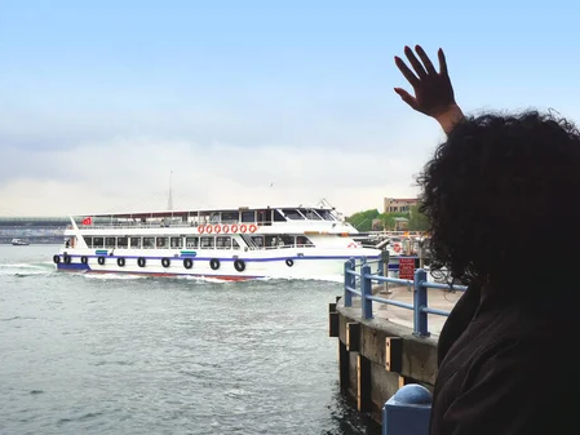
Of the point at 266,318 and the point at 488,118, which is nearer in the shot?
the point at 488,118

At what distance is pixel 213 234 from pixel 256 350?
27.0 m

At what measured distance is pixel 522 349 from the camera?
1164mm

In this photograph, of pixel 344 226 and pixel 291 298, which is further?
pixel 344 226

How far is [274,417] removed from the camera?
11.6 metres

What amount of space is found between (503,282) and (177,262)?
45041 millimetres

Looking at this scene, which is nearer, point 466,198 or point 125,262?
point 466,198

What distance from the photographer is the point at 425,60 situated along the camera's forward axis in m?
2.04

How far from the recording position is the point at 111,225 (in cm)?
5310

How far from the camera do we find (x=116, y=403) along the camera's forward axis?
41.9 ft

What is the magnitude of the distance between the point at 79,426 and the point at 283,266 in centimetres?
2998

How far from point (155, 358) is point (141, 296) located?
680 inches

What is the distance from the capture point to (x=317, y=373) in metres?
14.9

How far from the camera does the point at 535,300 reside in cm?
125

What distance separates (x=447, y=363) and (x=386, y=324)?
775 centimetres

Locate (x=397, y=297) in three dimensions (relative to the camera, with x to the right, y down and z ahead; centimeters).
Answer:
(232, 173, 1466)

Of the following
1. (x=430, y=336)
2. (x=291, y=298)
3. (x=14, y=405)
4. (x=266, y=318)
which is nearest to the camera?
(x=430, y=336)

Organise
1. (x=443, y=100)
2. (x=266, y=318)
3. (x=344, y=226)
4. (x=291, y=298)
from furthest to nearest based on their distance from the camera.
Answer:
(x=344, y=226)
(x=291, y=298)
(x=266, y=318)
(x=443, y=100)

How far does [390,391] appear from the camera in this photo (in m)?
9.17

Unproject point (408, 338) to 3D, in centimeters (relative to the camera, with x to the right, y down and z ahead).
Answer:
(135, 138, 771)

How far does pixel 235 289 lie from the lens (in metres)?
36.5

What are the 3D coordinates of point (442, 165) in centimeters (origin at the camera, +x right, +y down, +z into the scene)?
(32, -11, 141)

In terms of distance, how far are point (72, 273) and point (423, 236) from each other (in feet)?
176
